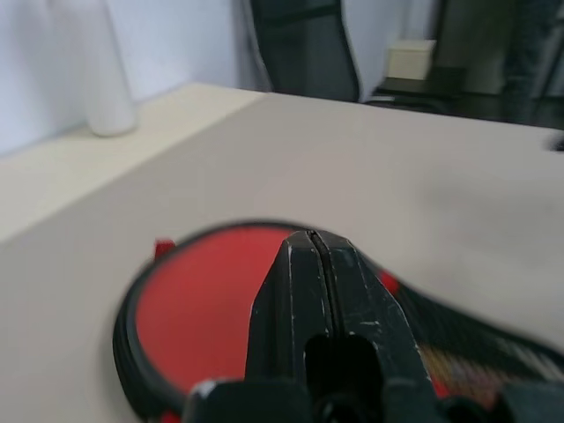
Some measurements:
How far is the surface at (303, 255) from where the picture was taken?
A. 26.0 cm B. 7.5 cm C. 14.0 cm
B

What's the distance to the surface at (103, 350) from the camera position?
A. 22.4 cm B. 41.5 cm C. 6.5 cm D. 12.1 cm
A

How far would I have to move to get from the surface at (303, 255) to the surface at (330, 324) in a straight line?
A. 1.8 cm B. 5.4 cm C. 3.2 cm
A

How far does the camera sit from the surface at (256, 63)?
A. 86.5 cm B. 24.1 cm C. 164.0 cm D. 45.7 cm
A

